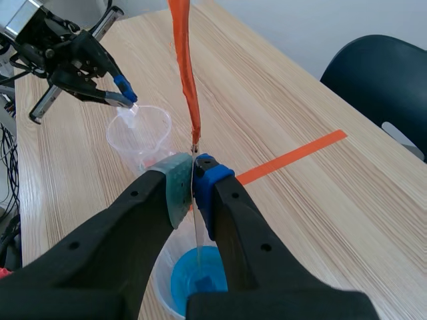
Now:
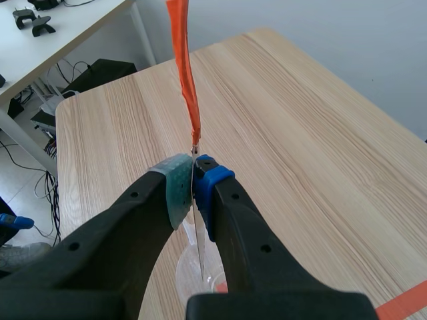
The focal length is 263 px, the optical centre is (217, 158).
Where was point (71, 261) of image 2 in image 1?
on the gripper
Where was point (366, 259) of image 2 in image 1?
[256, 143]
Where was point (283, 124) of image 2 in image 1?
[211, 64]
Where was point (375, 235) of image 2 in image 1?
[266, 129]
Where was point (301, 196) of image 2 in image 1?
[217, 108]
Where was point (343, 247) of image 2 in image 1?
[241, 136]
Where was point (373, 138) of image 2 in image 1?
[277, 73]
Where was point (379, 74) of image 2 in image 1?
[305, 47]
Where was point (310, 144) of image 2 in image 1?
[229, 76]
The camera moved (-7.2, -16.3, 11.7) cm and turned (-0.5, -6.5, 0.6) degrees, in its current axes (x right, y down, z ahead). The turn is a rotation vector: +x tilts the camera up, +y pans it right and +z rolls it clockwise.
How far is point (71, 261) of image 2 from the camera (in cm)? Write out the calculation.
In image 1: it moves with the camera, so can't triangulate
Depth by eye ≈ 6.0 cm
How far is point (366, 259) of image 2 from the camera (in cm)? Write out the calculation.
In image 1: (256, 143)
Lens distortion: small
With the camera's turn undone = (256, 143) rotated by (0.5, 6.5, -0.6) degrees = (287, 140)
Parallax in y = 140 - 259 = -119 px
Pixels from centre = 140 - 158 = -18 px
Depth = (focal length × move down - pixels from centre × move ahead) / parallax = (263 × (-16.3) - (-18) × 11.7) / (-119) = (-4286.9 - (-210.6)) / (-119) = -4076.3 / (-119) = 34.3 cm
